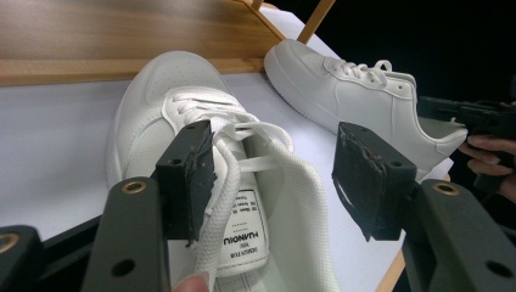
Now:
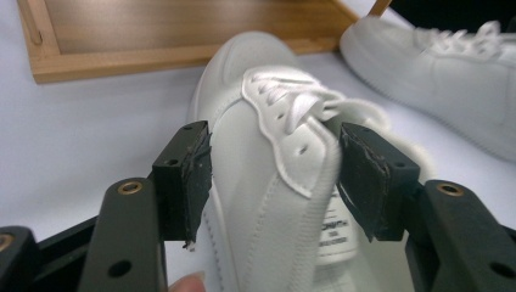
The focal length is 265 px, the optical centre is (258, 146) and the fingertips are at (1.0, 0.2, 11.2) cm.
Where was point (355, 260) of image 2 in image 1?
[266, 269]
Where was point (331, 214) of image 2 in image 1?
[243, 227]
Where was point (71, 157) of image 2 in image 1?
out of view
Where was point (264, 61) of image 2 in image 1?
[188, 81]
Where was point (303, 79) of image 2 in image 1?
[222, 101]
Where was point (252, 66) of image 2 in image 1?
[175, 85]
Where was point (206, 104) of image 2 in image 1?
[127, 121]
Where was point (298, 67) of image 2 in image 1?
[220, 88]
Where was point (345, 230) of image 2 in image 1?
[256, 241]
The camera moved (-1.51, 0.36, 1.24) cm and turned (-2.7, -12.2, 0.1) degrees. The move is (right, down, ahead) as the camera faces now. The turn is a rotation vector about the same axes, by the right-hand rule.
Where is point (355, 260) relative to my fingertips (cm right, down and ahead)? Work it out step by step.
Same point in image 1: (266, 269)
Lens distortion: small
Corrected for the turn = (266, 269) rotated by (2.7, 12.2, -0.1) degrees = (323, 257)
Parallax in x = 323 - 355 = -32 px
Pixels from centre = 323 - 258 = 65 px
Depth = (focal length · move right - pixels from centre · move ahead) / parallax = (265 · (-1.51) - 65 · 1.24) / (-32) = (-400.15 - 80.6) / (-32) = -480.75 / (-32) = 15.0 cm
Right of the camera ≈ 5.6 cm
Down from the camera ≈ 6.6 cm
From the fingertips = (right, down, depth) - fingertips = (5.6, 6.6, 15.0) - (1.0, 0.2, 11.2) = (4.6, 6.4, 3.8) cm
Between the fingers? no
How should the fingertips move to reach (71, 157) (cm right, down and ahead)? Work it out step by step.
Same point in image 1: out of view, so can't triangulate
Depth by eye ≈ 17.2 cm
Right of the camera ≈ -12.3 cm
Down from the camera ≈ 0.7 cm
From the fingertips = (right, down, depth) - fingertips = (-12.3, 0.7, 17.2) - (1.0, 0.2, 11.2) = (-13.3, 0.5, 6.0) cm
Between the fingers? no
